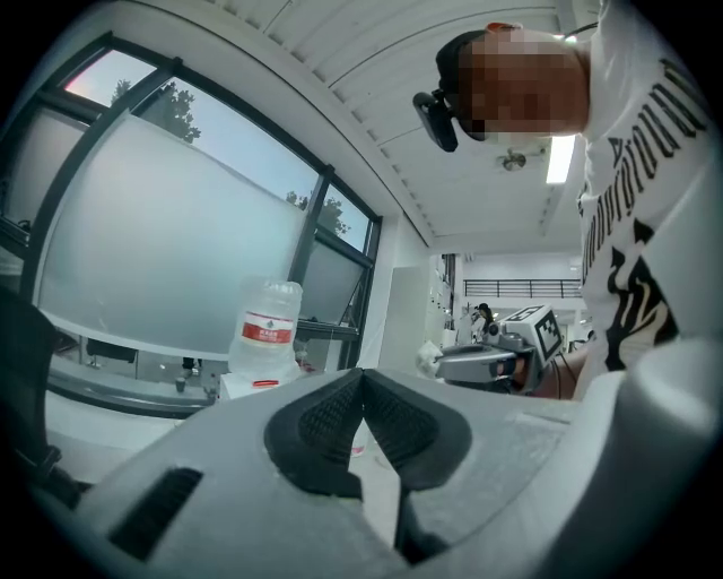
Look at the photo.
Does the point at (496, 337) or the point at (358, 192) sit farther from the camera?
The point at (358, 192)
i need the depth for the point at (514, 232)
211 centimeters
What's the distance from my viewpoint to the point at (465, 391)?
6 centimeters
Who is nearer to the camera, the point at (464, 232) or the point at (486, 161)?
The point at (486, 161)
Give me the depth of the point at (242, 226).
99 centimeters
